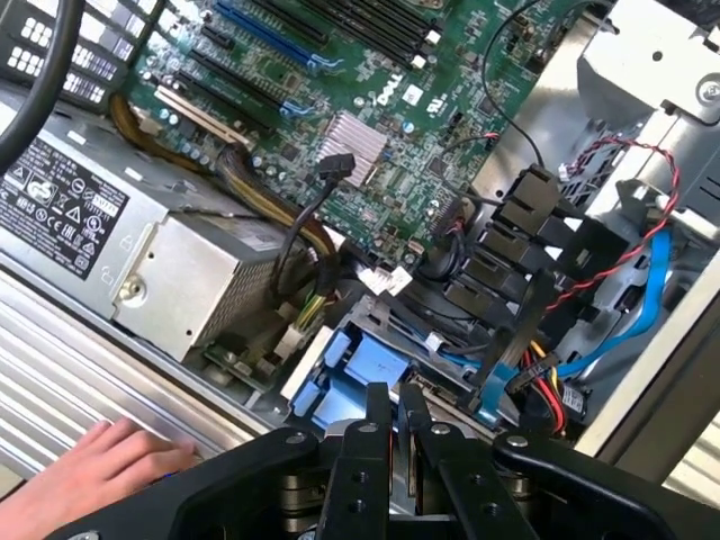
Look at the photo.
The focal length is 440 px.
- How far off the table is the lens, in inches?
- 14.8 inches
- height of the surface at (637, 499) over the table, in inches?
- 11.7 inches
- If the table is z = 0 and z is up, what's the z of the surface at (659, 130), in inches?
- 3.7 inches
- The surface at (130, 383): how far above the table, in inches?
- 0.0 inches
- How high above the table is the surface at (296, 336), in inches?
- 4.0 inches
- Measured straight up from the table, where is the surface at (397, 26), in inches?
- 0.6 inches
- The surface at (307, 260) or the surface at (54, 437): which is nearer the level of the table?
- the surface at (54, 437)
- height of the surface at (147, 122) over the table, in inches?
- 1.1 inches
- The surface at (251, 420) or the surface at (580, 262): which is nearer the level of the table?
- the surface at (580, 262)
